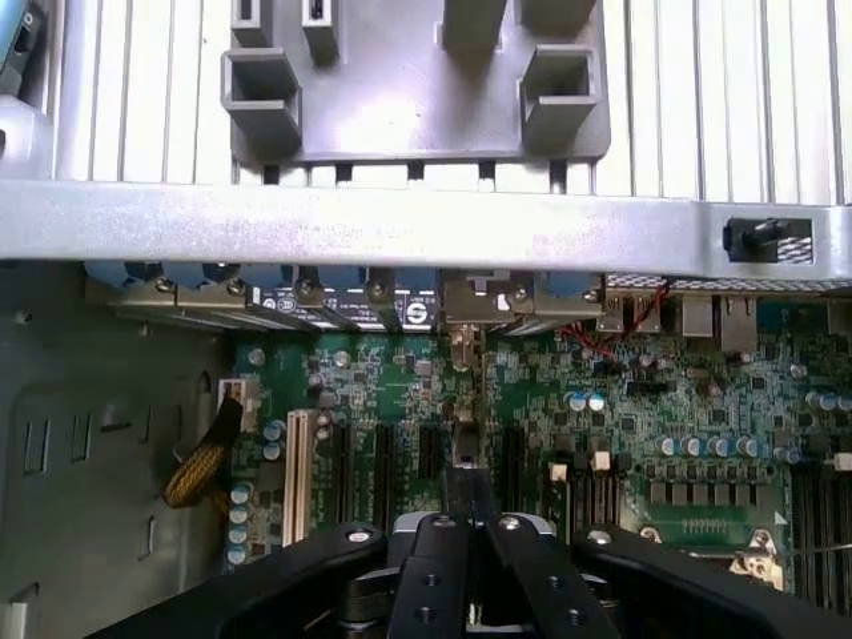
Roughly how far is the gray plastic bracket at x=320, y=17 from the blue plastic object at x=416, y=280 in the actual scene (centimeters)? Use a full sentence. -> The actual distance between the gray plastic bracket at x=320, y=17 and the blue plastic object at x=416, y=280 is close to 19.9 centimetres.
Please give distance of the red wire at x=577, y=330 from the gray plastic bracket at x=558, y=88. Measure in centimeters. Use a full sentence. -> The Euclidean distance from the red wire at x=577, y=330 to the gray plastic bracket at x=558, y=88 measures 12.7 centimetres.
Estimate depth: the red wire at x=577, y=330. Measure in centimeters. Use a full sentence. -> Seen from the camera, the red wire at x=577, y=330 lies at a depth of 24.5 centimetres.
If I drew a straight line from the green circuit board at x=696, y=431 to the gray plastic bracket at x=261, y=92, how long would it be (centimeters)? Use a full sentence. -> The gray plastic bracket at x=261, y=92 lies at a distance from the green circuit board at x=696, y=431 of about 27.6 centimetres.
